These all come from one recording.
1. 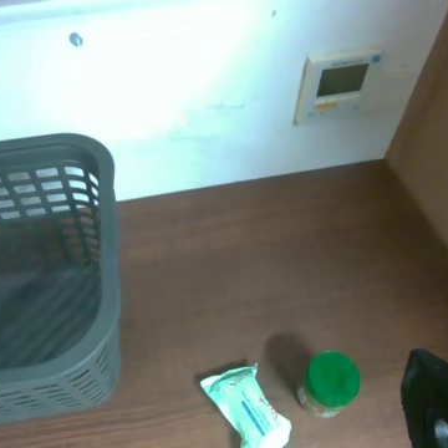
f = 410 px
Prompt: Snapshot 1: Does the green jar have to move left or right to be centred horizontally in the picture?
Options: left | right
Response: left

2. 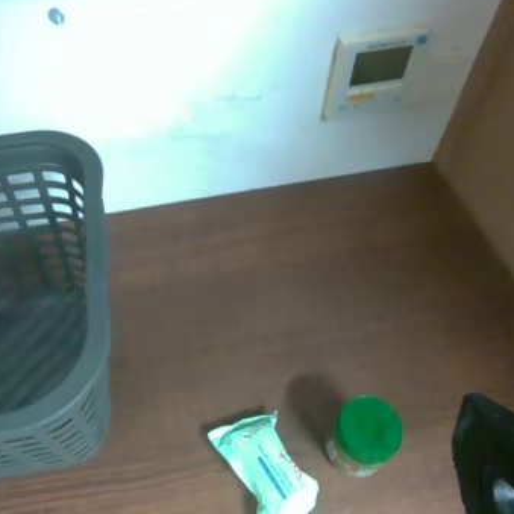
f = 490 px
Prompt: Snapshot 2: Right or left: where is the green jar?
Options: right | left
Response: right

